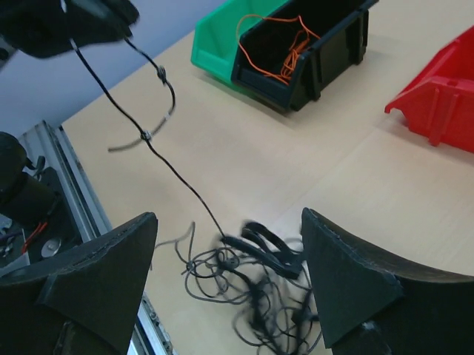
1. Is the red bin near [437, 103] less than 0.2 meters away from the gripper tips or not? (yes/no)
no
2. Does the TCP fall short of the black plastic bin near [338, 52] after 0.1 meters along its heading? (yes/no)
yes
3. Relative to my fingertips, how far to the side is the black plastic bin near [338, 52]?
right: 0.136 meters
